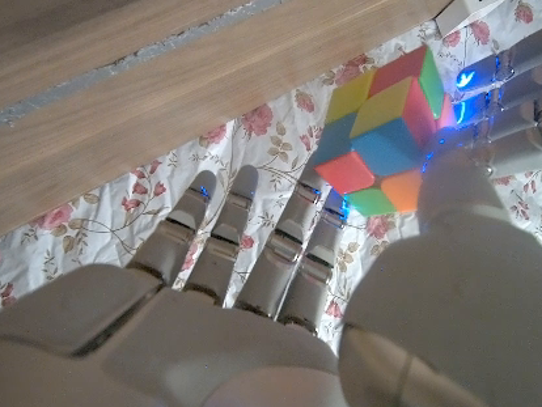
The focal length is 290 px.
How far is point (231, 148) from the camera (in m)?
0.530
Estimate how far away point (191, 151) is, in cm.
51.1
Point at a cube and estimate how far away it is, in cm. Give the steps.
Position in the image: (394, 127)
Opposite edges: (353, 147), (431, 114)
Size in pixels = √((431 − 353)² + (147 − 114)²) = 85 px
Real size ≈ 3.4 cm
Depth = focal length × real size / size in pixels = 290 × 3.4 / 85 = 11.6 cm
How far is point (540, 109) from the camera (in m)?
0.142
